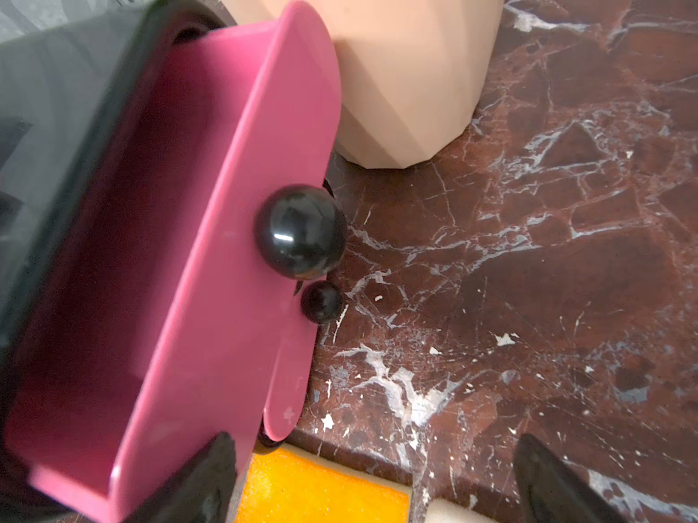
claw tip to the sponge @ x=307, y=499 distance (cm)	14.4
claw tip to the top round black knob @ x=301, y=228 distance (cm)	6.8
